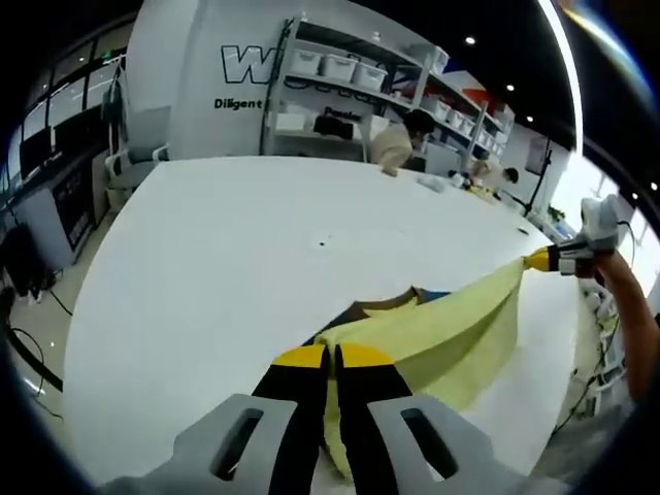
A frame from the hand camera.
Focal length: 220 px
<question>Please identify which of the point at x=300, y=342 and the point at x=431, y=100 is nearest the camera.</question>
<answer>The point at x=300, y=342.</answer>
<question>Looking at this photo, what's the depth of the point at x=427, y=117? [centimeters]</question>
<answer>Roughly 133.4 cm.</answer>
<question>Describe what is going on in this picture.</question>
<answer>Two grippers with yellow tips hold a pale yellow cloth stretched between them over a white surface, with an arm visible behind the one on the right. In the background, people lean over the far side near metal shelves stacked with white bins, and large lettering is on the wall.</answer>
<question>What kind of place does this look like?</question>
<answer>It looks like an indoor workshop or lab with storage shelves along the wall.</answer>
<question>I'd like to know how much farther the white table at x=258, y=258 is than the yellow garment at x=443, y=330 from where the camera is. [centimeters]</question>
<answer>Roughly 20.3 cm.</answer>
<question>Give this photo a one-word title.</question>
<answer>Teamwork</answer>
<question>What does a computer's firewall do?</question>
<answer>It filters network traffic to block unwanted connections.</answer>
